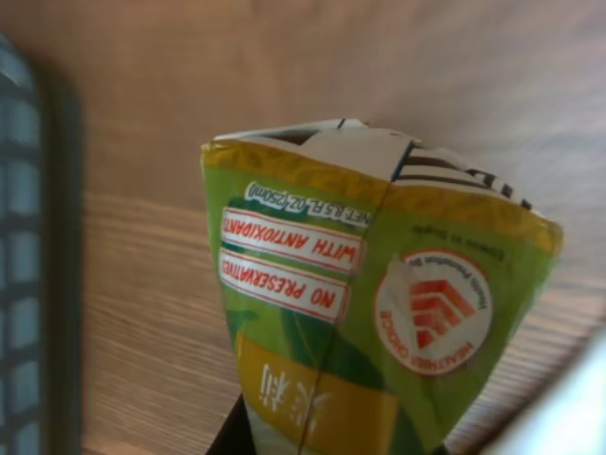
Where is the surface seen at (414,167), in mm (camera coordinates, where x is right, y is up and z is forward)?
(18, 9, 70)

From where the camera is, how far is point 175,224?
26.6 centimetres

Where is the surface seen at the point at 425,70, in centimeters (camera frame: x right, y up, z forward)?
(5.8, 7.4, 20.9)

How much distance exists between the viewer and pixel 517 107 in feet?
0.65

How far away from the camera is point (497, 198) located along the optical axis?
0.07 m

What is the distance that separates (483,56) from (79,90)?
0.24 meters

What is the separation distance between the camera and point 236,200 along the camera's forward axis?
7.2cm

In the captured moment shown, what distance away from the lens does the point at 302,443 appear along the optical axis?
62 millimetres

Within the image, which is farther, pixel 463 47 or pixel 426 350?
pixel 463 47

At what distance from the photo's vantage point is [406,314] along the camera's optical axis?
62 millimetres

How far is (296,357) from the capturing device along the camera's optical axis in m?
0.06

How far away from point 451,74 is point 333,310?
0.581ft

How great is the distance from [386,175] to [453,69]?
0.16 metres

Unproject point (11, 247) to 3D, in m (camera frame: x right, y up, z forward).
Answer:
(-0.148, -0.011, 0.228)

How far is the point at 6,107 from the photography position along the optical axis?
0.22 meters

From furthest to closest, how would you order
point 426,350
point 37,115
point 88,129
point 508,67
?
point 88,129 > point 37,115 > point 508,67 > point 426,350

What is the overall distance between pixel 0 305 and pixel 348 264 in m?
0.23

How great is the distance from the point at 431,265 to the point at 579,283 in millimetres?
170

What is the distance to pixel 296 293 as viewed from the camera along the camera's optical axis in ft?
0.21

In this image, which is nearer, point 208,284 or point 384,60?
point 384,60

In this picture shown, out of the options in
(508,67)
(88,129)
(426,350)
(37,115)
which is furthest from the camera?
(88,129)

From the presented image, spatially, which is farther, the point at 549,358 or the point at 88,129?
the point at 88,129
